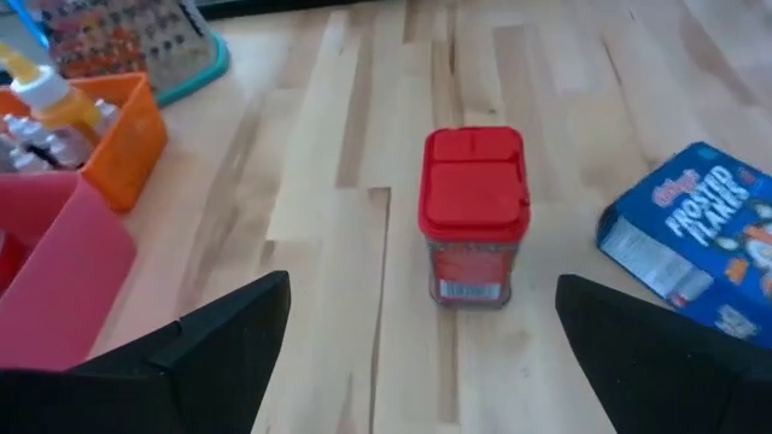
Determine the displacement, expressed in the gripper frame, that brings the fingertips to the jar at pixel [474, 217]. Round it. 2cm to the right / 0cm up / 6cm forward.
